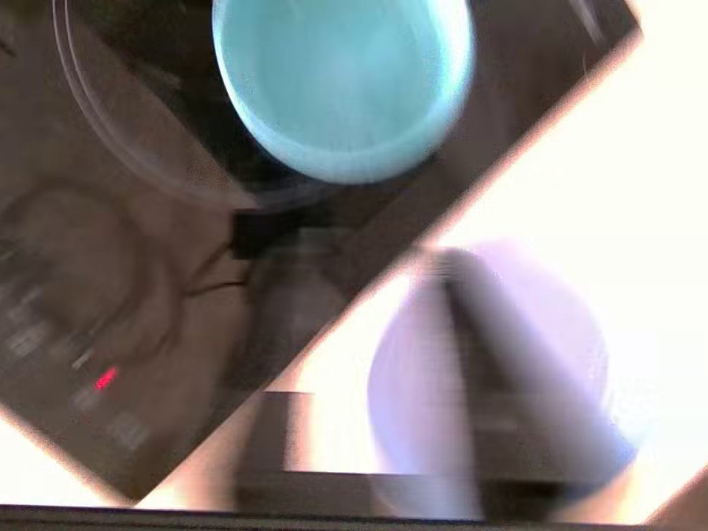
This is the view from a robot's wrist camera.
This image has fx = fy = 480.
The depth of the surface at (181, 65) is 267 mm.
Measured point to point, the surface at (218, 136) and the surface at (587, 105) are 231 mm apart.
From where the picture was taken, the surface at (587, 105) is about 312 mm away.
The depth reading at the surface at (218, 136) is 274 mm.
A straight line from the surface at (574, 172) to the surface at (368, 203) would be 135 mm long.
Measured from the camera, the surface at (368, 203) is 293 mm away.
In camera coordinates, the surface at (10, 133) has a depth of 254 mm.
